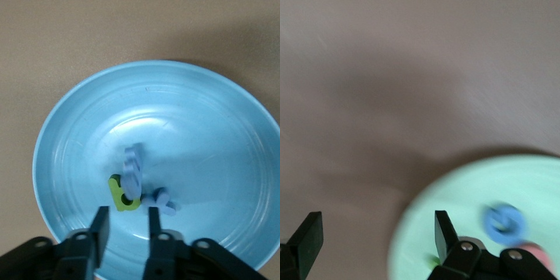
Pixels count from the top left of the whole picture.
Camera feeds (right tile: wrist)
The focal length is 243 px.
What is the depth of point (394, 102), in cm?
20.1
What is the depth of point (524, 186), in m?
0.183
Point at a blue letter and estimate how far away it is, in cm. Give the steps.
Position in the image: (503, 223)
Opposite edges: (482, 224), (525, 224)
Apparent size = 525 - 482 = 43 px
True size ≈ 3.2 cm
Depth = focal length × true size / apparent size = 243 × 3.2 / 43 = 18.1 cm
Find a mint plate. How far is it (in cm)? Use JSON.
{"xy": [542, 186], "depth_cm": 18.0}
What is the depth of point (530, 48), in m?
0.177
